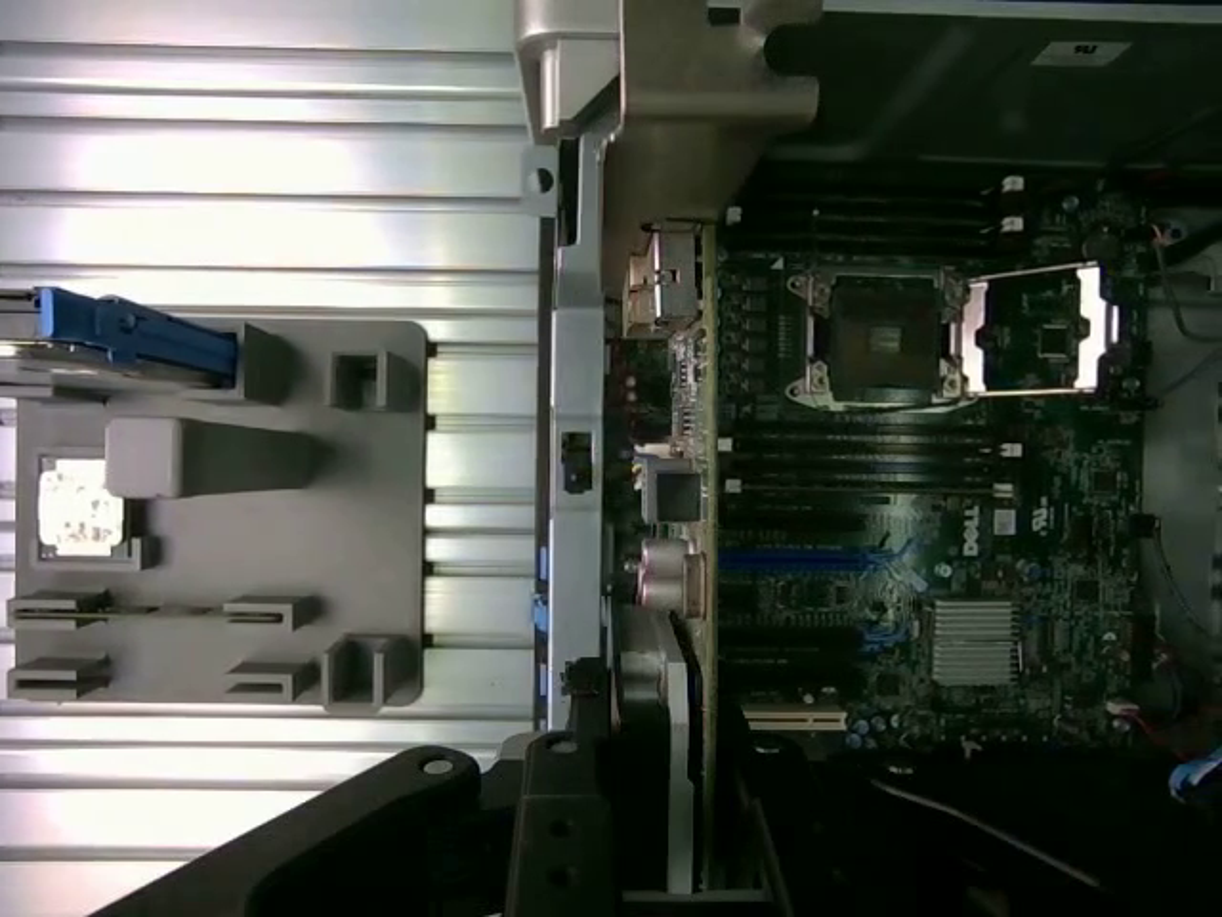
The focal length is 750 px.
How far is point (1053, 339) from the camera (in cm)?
39.5
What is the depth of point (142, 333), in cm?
28.9
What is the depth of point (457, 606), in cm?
41.2
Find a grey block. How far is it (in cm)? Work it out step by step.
Pixel: (159, 457)
Edges: (211, 423), (211, 493)
Size in pixels = 493 - 423 = 70 px
Actual size ≈ 2.7 cm
Distance = focal length × actual size / size in pixels = 750 × 2.7 / 70 = 28.9 cm
